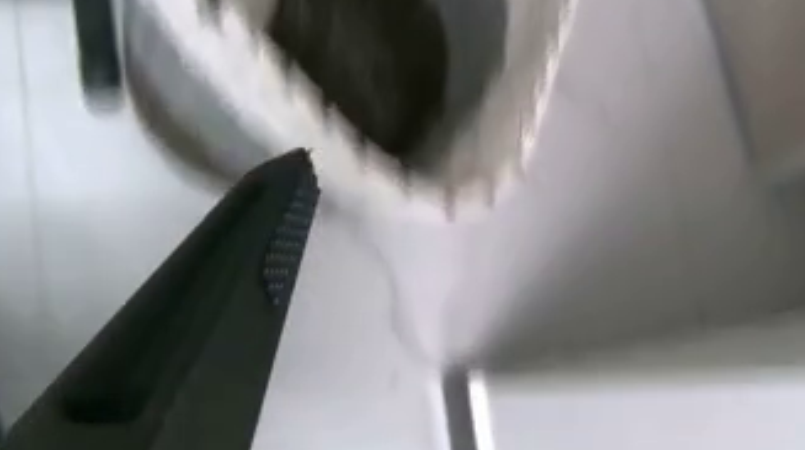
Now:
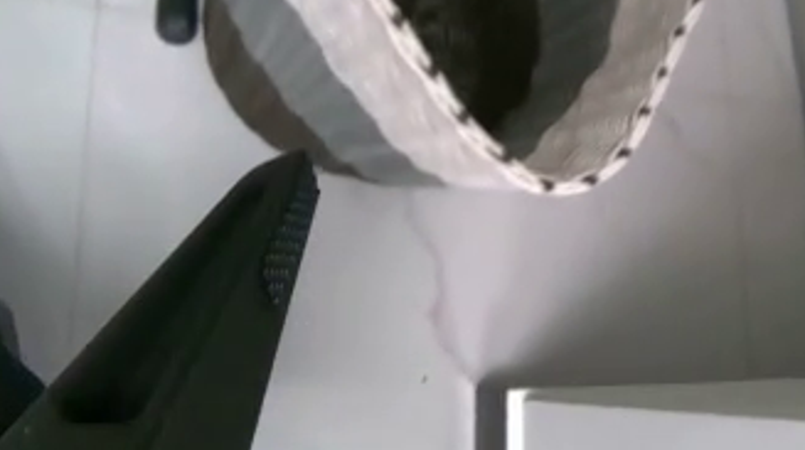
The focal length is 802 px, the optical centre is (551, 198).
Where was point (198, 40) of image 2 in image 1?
[125, 95]
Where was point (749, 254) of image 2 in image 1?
[688, 214]
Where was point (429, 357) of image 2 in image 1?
[394, 361]
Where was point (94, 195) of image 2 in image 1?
[50, 261]
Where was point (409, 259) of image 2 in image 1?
[361, 272]
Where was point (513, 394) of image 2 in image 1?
[474, 384]
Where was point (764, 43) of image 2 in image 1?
[676, 10]
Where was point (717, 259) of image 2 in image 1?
[657, 224]
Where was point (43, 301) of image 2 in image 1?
[18, 368]
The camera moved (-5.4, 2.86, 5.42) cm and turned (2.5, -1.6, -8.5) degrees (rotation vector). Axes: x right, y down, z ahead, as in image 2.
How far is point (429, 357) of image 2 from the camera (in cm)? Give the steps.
Match in image 1: (394, 361)
Lens distortion: small
With the camera's turn undone = (394, 361) rotated by (-2.5, 1.6, 8.5) degrees = (391, 373)
Parallax in x = 391 - 429 = -38 px
Pixels from centre = 391 - 551 = -160 px
Depth = (focal length * move right - pixels from centre * move ahead) / parallax = (802 * (-5.4) - (-160) * 5.42) / (-38) = (-4330.8 - (-867.2)) / (-38) = -3463.6 / (-38) = 91.1 cm
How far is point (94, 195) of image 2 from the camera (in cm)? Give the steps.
Match in image 1: (50, 261)
Lens distortion: small
With the camera's turn undone = (50, 261) rotated by (-2.5, 1.6, 8.5) degrees = (73, 223)
Parallax in y = 223 - 195 = 28 px
Pixels from centre = 223 - 198 = 25 px
Depth = (focal length * move down - pixels from centre * move ahead) / parallax = (802 * 2.86 - 25 * 5.42) / 28 = (2293.72 - 135.5) / 28 = 2158.22 / 28 = 77.1 cm
